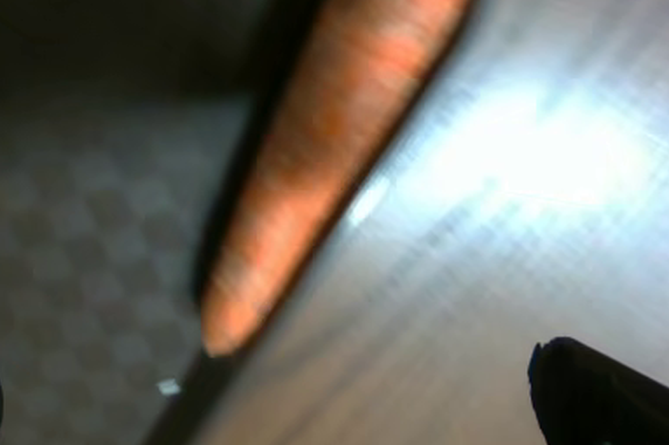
Lining up the fingers on the carrot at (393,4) means moving them 30 mm right and 50 mm up.
The picture puts the carrot at a depth of 127 mm.
